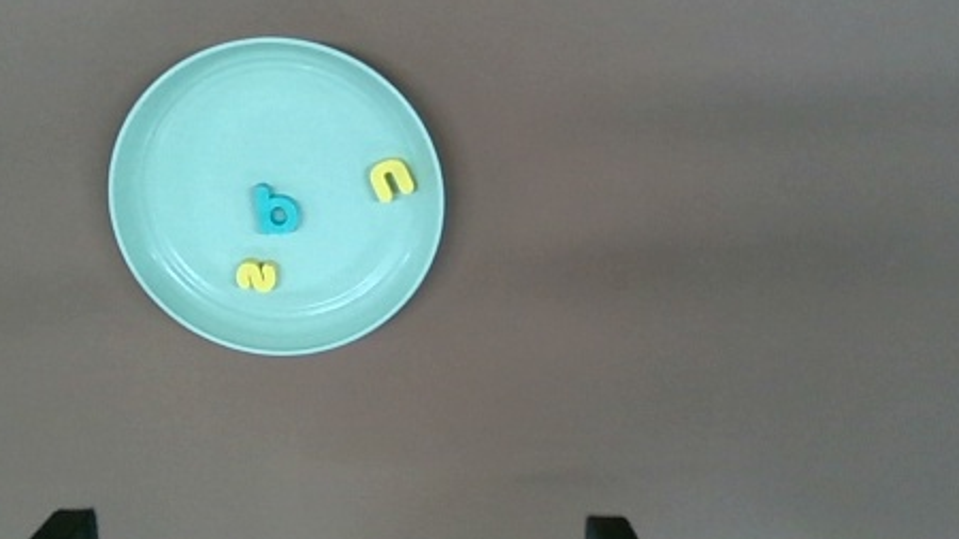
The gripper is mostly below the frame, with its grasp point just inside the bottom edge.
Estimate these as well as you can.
vertical aim offset for the green plate at (x=175, y=135), gripper frame: 8.0cm up
the green plate at (x=175, y=135) sideways correction: 12.3cm left
remaining gripper advance to the green plate at (x=175, y=135): 34.4cm
